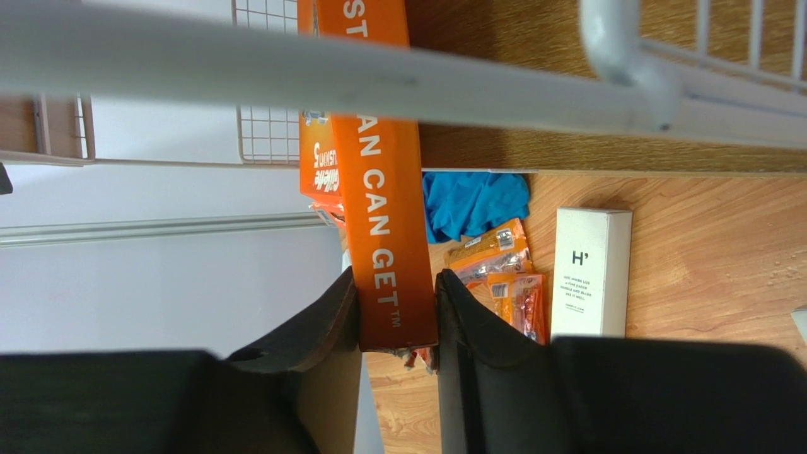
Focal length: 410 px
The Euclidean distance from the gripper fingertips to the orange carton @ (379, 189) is 4.6 centimetres.
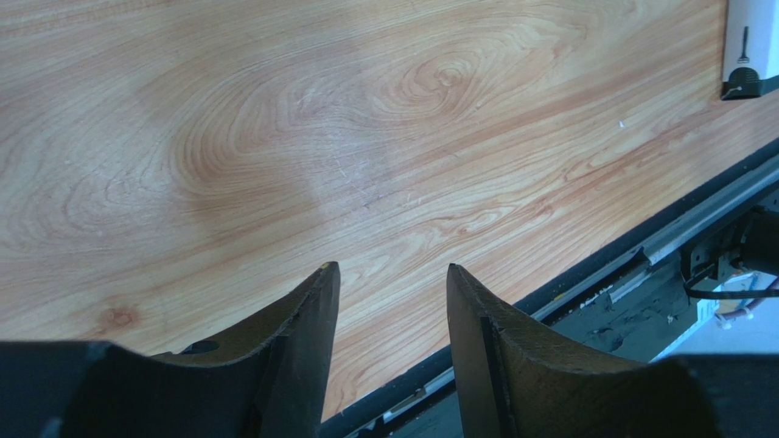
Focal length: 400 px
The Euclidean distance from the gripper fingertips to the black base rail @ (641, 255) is 30.6 centimetres.
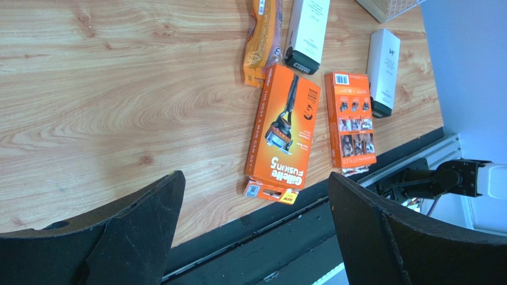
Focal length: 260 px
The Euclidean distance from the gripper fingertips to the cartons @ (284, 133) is 25.0 centimetres.
